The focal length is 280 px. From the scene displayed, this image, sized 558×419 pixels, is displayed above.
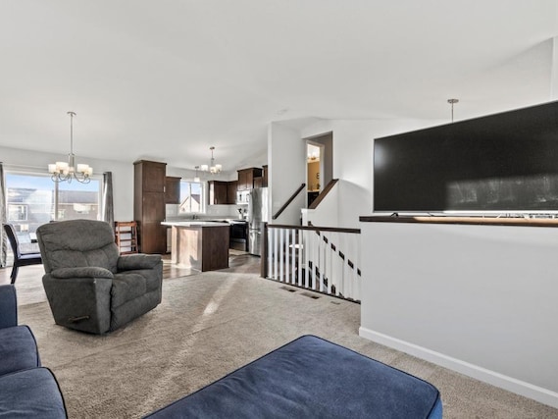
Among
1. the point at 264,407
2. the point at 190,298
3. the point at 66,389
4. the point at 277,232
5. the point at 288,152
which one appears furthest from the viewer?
the point at 288,152

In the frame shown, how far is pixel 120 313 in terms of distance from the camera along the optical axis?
2472mm

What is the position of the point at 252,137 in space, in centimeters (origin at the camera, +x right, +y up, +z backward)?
(-63, 165, -656)

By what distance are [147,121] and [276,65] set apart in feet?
9.52

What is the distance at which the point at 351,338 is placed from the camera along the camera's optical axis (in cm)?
249

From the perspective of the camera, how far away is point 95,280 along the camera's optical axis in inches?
90.2

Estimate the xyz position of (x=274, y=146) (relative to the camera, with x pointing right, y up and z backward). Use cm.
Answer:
(-12, 127, -579)

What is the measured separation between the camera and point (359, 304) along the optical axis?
3.36 meters

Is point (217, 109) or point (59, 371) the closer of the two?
point (59, 371)

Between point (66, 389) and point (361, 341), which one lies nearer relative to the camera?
point (66, 389)

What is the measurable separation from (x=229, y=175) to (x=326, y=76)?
20.6 feet

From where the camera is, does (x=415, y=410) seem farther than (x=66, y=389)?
No

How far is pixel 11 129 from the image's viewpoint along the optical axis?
14.9 feet

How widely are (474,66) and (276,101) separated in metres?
2.67

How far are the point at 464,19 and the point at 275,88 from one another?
2270 millimetres

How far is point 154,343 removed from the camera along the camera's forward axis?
7.51 ft

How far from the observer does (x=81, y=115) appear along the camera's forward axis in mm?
4295

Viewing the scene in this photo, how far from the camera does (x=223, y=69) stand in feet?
10.8

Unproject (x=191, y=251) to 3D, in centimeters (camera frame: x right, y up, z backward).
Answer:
(-169, -81, -540)

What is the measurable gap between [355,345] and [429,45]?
2.49 m

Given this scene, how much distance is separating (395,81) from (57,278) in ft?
12.6

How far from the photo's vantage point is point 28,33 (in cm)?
251

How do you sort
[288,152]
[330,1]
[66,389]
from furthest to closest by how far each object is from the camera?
1. [288,152]
2. [330,1]
3. [66,389]
